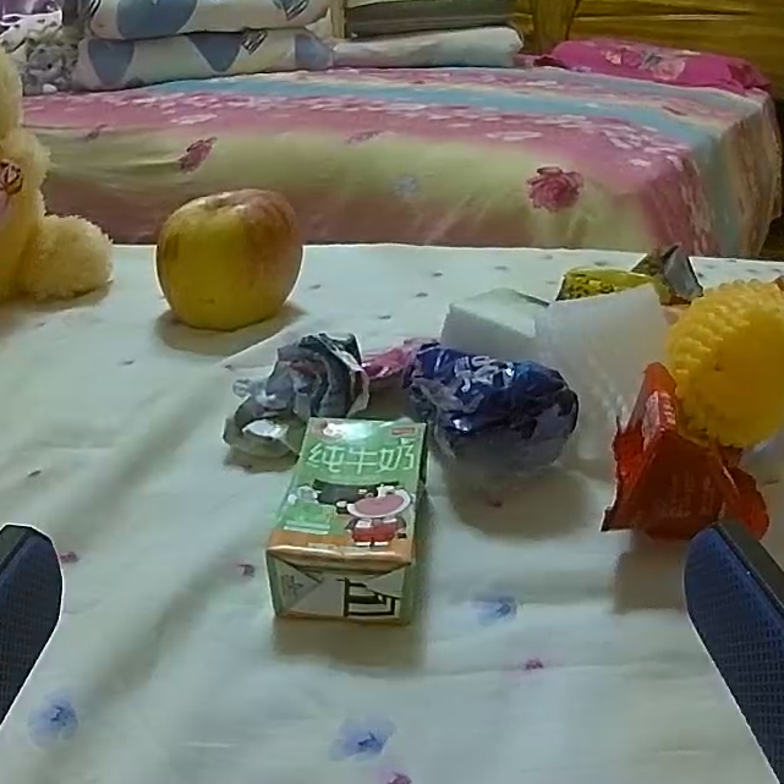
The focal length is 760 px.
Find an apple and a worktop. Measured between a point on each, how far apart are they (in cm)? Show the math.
Apple: pixel (231, 259), depth ≈ 44.7 cm
Worktop: pixel (488, 761), depth ≈ 19.0 cm
Gap across the image ≈ 20.0 cm
Depth gap = 44.7 − 19.0 = 25.7 cm
Straight-line distance = √(gap across the image² + depth gap²) = √(20.0² + 25.7²) = 32.6 cm
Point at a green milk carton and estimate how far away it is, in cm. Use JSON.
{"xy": [354, 516], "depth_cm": 25.6}
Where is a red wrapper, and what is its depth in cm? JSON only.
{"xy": [672, 480], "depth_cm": 25.1}
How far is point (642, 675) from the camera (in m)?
0.216
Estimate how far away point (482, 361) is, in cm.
33.7
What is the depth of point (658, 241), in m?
0.855
